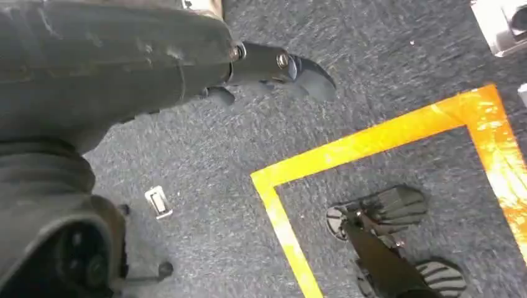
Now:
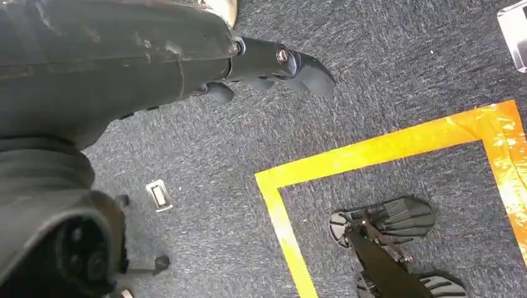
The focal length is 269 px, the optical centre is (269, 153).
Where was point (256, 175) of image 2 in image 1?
[252, 175]
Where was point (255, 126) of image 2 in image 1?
[247, 127]
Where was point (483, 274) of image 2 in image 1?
[478, 256]
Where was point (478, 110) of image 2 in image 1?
[461, 96]
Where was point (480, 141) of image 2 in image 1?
[465, 126]
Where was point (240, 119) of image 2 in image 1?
[232, 121]
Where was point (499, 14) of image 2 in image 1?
[472, 3]
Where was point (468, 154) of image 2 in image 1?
[454, 139]
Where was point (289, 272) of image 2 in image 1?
[290, 269]
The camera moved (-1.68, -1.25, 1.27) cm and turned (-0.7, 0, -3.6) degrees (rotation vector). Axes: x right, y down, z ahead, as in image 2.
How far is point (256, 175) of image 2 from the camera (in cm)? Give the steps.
Match in image 1: (252, 175)
Lens distortion: small
Corrected for the turn = (252, 175) rotated by (0.7, 0, 3.6) degrees = (251, 171)
Parallax in x = 251 − 256 = -5 px, too small to triangulate
Depth ≈ 79.3 cm
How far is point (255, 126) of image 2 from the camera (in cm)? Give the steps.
Match in image 1: (247, 127)
Lens distortion: small
Corrected for the turn = (247, 127) rotated by (0.7, 0, 3.6) degrees = (249, 122)
Parallax in x = 249 − 255 = -6 px, too small to triangulate
Depth ≈ 76.3 cm
